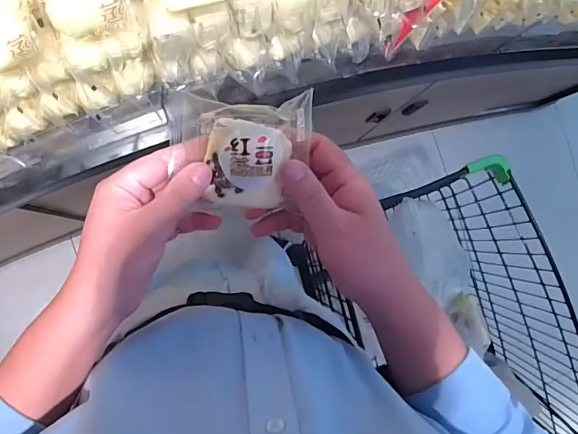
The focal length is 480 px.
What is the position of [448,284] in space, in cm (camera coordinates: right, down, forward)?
(29.0, 11.3, 82.5)

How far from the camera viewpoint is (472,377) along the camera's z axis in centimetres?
36.8

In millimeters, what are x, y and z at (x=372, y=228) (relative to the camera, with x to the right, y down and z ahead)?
(60, 8, 340)

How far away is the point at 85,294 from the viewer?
0.978ft

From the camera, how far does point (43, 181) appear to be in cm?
67.6

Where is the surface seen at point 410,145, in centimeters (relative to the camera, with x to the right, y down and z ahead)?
(39.1, -24.0, 149.9)

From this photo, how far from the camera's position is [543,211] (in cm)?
162.5

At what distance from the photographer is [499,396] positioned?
1.210 ft

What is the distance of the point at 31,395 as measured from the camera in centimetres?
28.4

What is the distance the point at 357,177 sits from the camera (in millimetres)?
357

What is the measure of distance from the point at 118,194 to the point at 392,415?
24.0 cm

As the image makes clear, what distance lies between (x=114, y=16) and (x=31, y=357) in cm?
28.1

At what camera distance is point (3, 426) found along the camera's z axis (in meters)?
0.273

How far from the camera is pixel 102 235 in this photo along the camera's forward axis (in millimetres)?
305

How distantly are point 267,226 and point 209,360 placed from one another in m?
0.128
